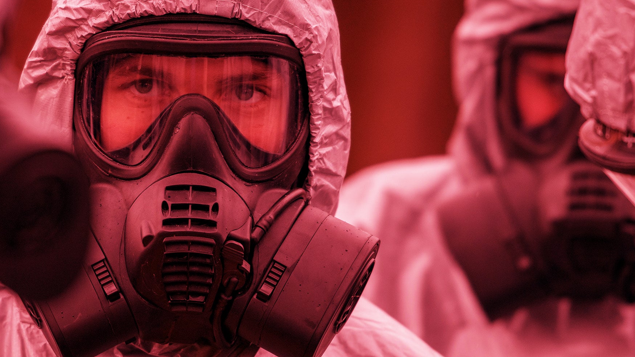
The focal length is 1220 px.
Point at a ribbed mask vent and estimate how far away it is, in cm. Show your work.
Location: (188, 272)
Edge pixels: (185, 310), (189, 236)
Size in the image = √((189 - 185)² + (310 - 236)²) = 74 px
Actual size ≈ 4.8 cm
Distance from the camera = focal length × actual size / size in the image = 1220 × 4.8 / 74 = 79.1 cm
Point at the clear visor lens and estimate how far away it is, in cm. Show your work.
Location: (170, 78)
Edge pixels: (84, 100), (304, 105)
Size in the image = √((304 - 84)² + (105 - 100)²) = 220 px
Actual size ≈ 15.3 cm
Distance from the camera = focal length × actual size / size in the image = 1220 × 15.3 / 220 = 84.8 cm
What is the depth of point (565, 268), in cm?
117.7
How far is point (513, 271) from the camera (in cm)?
124.1
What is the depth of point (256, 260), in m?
0.818
